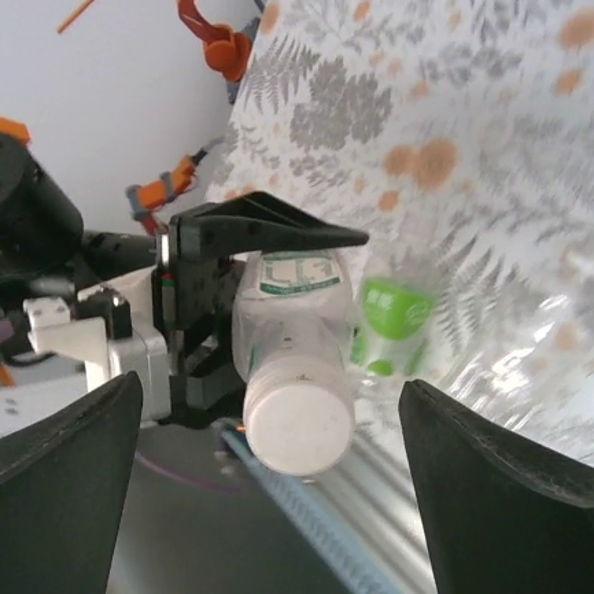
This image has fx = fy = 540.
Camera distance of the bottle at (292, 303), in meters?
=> 0.255m.
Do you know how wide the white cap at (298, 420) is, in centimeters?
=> 3.8cm.
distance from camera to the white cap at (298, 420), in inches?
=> 7.4in.
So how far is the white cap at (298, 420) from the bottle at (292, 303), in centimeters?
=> 7.9cm.
